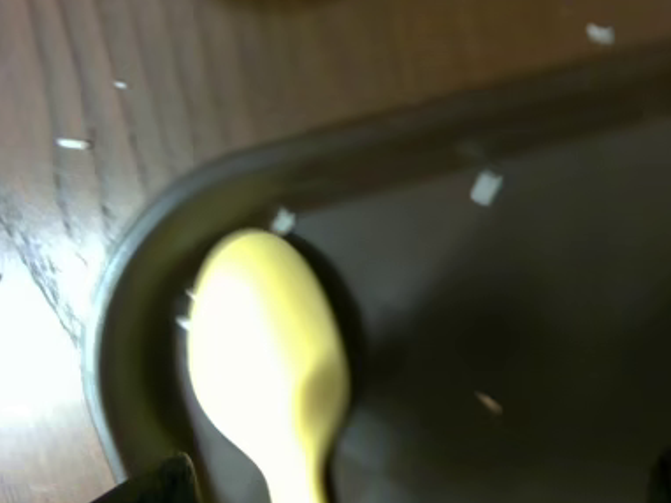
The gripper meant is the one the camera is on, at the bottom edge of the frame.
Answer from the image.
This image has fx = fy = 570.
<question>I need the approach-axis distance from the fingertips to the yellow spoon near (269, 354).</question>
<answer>4.0 cm</answer>
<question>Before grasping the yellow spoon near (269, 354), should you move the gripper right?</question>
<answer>No</answer>
